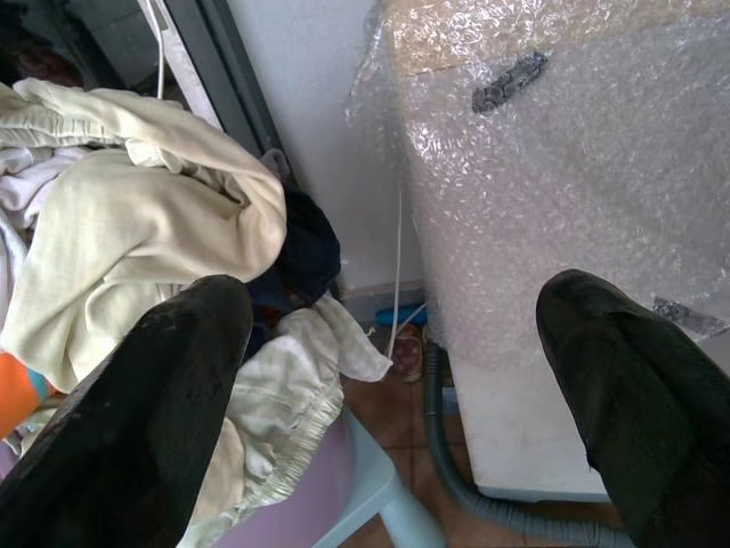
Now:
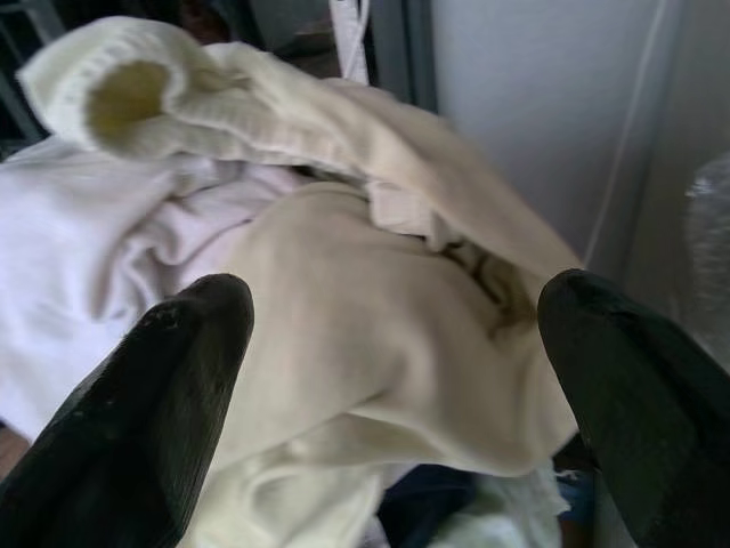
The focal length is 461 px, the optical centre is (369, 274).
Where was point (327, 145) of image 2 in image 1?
[97, 127]
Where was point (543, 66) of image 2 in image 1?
[330, 65]
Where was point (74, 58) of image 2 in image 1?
out of view
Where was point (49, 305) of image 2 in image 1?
out of view
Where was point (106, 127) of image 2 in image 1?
out of view
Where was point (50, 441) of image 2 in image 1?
on the gripper
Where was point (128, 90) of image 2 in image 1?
out of view
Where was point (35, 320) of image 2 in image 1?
out of view
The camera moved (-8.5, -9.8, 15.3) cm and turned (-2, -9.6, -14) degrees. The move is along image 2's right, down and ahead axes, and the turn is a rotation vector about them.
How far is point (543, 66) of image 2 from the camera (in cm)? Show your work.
In image 1: (330, 65)
Lens distortion: small
Without the rotation = (330, 65) rotated by (2, 9.6, 14) degrees = (462, 50)
Shift in x = 462 − 543 = -81 px
Pixels from centre = 462 − 369 = 93 px
Depth = (focal length × move right − pixels from centre × move ahead) ÷ shift = (461 × (-8.5) − 93 × 15.3) ÷ (-81) = (-3918.5 − 1422.9) ÷ (-81) = -5341.4 ÷ (-81) = 65.9 cm
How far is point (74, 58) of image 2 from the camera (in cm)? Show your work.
In image 1: out of view, so can't triangulate
Depth by eye ≈ 14.2 cm
